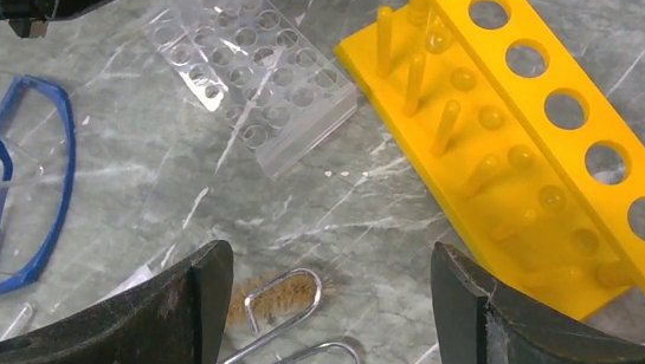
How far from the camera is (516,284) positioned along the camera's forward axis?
0.967 feet

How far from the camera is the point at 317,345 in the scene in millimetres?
305

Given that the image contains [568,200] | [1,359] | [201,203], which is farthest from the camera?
[201,203]

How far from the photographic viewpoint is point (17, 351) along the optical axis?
7.6cm

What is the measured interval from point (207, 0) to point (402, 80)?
0.16 meters

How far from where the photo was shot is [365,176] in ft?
1.10

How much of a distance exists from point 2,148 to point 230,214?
14.3cm

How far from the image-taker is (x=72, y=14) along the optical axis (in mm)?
232

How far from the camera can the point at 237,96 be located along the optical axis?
358 millimetres

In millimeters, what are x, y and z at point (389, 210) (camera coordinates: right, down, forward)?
(44, 19, 328)

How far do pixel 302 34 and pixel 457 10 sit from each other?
135mm

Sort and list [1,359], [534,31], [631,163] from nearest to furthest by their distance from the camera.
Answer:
1. [1,359]
2. [631,163]
3. [534,31]

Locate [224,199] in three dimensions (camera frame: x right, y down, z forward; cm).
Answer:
(-6.4, 1.1, 34.0)

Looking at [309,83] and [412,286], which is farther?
[309,83]

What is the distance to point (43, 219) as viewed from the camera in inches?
13.69

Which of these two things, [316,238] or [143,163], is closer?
[316,238]

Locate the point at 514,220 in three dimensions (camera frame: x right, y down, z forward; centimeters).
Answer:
(11.7, 2.3, 30.5)

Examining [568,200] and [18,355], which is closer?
[18,355]

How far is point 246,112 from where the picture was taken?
354 mm

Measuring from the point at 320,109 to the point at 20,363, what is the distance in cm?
29.3

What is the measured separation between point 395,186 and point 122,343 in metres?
0.26

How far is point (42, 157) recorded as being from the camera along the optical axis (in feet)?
1.18

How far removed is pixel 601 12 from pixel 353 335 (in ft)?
0.92
